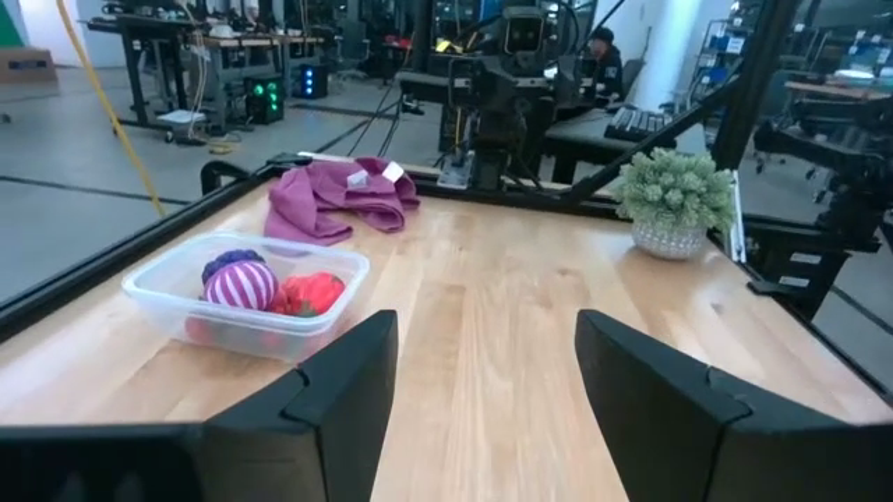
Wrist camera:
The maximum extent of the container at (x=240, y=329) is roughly 17.2 cm.
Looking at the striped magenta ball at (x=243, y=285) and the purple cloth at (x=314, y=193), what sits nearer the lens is the striped magenta ball.
